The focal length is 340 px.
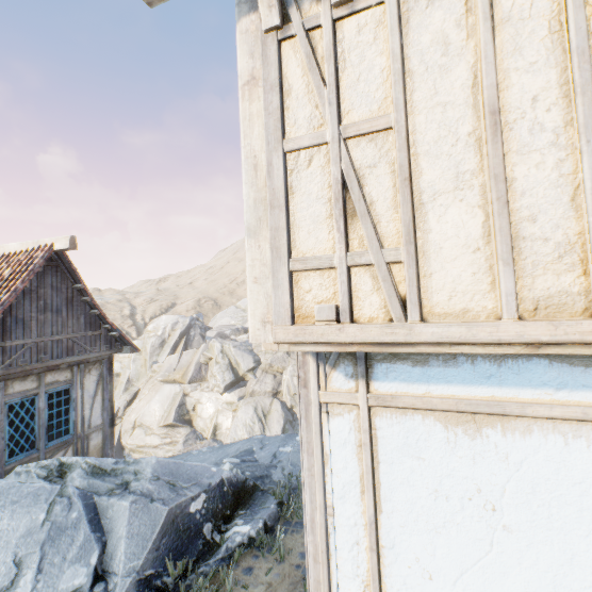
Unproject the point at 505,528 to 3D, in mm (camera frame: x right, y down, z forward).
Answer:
(1511, 1673, 2560)

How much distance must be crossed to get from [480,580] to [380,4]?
4195mm

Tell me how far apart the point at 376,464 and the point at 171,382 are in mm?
33372

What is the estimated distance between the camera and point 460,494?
267cm

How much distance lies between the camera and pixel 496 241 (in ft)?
6.59

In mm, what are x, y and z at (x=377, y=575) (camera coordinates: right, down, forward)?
(657, 2248, 2874)

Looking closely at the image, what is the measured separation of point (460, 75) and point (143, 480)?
6957 millimetres

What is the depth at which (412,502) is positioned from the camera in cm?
280

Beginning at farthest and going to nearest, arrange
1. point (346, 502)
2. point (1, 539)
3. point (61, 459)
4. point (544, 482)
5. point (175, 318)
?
point (175, 318), point (61, 459), point (1, 539), point (346, 502), point (544, 482)

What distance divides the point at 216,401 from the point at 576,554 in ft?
102

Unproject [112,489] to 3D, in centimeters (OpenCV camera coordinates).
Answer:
(-312, 327, 595)

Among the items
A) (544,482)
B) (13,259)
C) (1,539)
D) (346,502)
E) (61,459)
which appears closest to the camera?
(544,482)

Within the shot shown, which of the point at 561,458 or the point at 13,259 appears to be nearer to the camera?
the point at 561,458

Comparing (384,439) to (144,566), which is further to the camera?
(144,566)

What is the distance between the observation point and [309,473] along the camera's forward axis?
3.12 m

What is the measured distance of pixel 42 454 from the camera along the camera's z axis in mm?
8130

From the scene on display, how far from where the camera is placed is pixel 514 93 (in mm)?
1981

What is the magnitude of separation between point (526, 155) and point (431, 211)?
1.93ft

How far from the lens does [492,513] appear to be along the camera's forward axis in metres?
2.59

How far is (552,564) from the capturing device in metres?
2.46

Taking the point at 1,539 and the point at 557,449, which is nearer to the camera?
the point at 557,449

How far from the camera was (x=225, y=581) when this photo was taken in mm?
5482

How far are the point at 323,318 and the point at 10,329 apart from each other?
813cm
